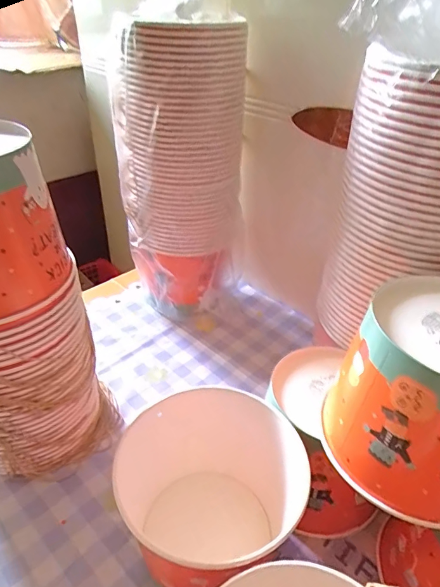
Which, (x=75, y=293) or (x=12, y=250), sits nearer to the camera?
(x=12, y=250)

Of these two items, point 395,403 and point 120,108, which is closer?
point 395,403

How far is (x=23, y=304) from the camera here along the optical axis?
14.99 inches

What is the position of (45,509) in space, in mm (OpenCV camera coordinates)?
(-186, 231, 461)

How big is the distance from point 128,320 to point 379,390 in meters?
0.492

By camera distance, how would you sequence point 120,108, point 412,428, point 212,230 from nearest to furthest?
point 412,428 → point 120,108 → point 212,230

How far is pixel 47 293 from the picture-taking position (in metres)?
0.400

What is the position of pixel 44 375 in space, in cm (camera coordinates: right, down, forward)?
(-17.5, 8.2, 42.9)

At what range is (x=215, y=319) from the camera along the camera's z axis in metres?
0.727

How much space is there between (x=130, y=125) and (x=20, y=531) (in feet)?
1.605

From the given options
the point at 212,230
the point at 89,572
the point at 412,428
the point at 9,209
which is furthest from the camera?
the point at 212,230

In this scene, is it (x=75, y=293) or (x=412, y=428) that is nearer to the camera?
(x=412, y=428)

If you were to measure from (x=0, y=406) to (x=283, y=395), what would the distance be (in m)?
0.286

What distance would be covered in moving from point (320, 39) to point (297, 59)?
0.055 m

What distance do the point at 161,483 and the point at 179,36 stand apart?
0.485 meters

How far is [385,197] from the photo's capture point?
0.383m

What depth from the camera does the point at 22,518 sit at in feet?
1.483

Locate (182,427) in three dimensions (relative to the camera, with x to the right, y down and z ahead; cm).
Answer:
(-3.9, 13.8, 44.2)

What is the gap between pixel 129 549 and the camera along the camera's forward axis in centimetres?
43.1

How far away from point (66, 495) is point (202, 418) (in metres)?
0.179

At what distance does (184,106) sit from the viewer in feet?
1.771

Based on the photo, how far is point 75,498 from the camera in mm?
472

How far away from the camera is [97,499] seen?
473 mm
